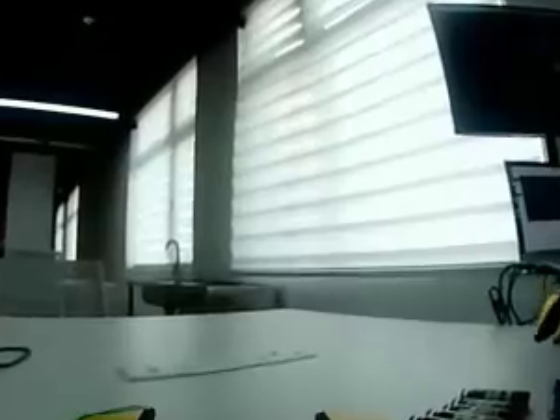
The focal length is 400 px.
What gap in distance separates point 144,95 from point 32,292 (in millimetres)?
3704

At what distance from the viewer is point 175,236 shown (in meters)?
3.241

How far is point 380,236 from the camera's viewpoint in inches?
62.97

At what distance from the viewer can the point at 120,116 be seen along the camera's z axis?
14.497 ft

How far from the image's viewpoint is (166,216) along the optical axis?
3445 mm

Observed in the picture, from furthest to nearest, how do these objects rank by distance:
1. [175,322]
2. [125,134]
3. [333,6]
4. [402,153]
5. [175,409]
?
[125,134]
[333,6]
[402,153]
[175,322]
[175,409]

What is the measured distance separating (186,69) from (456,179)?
2845 millimetres

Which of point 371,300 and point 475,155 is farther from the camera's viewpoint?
point 371,300

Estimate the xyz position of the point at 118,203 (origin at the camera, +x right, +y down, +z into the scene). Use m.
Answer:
(-1.992, -0.103, 4.592)

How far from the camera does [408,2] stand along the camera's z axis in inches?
60.96

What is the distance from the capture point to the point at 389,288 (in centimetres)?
152.2

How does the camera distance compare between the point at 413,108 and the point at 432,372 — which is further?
the point at 413,108

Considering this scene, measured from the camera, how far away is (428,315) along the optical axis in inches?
53.72

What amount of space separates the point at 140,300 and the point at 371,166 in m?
1.897

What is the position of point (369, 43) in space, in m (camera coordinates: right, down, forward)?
(0.444, -0.792, 1.734)

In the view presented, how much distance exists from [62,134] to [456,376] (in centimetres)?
553.9

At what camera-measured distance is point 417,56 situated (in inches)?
59.56

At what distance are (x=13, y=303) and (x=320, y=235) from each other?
1351 millimetres

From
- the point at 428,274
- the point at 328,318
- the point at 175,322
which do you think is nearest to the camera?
the point at 175,322

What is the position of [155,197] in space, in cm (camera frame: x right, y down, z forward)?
(-120.9, -12.9, 371.3)

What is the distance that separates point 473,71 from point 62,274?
53.44 inches

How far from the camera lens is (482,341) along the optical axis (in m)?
0.623

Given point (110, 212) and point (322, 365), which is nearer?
point (322, 365)
